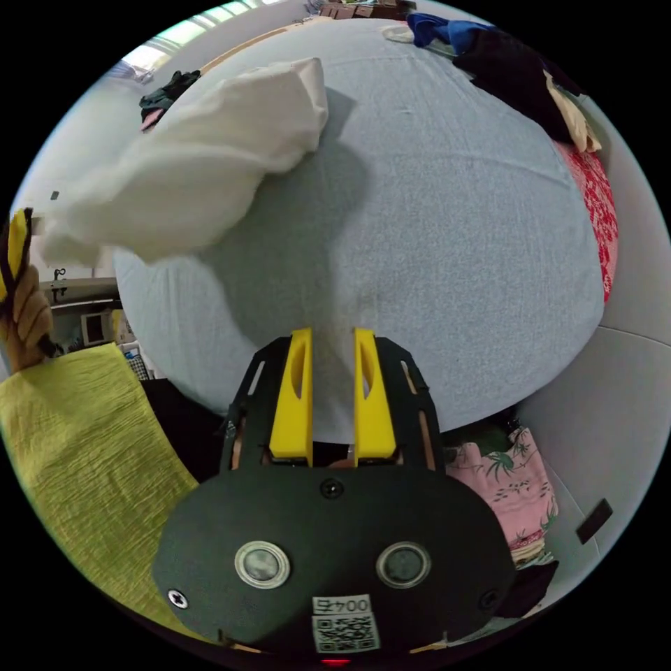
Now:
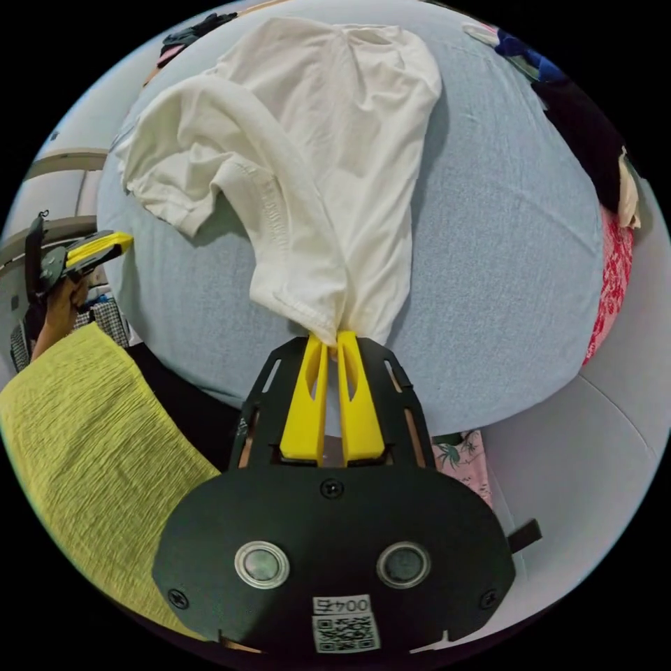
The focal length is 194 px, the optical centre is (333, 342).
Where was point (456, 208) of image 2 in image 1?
[415, 183]
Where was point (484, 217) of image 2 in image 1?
[442, 183]
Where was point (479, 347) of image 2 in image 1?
[485, 303]
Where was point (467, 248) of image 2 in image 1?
[436, 212]
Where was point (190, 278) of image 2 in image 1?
[202, 304]
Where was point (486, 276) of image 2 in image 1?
[464, 231]
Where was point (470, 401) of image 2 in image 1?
[498, 368]
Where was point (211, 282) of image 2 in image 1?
[220, 302]
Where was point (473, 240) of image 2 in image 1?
[439, 204]
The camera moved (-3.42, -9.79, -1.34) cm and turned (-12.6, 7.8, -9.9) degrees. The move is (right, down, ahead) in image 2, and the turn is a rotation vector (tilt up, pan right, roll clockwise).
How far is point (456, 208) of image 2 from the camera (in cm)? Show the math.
Match in image 1: (415, 183)
Lens distortion: too large to triangulate
Depth by eye ≈ 23.9 cm
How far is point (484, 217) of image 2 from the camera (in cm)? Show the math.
Match in image 1: (442, 183)
Lens distortion: too large to triangulate
Depth by eye ≈ 23.3 cm
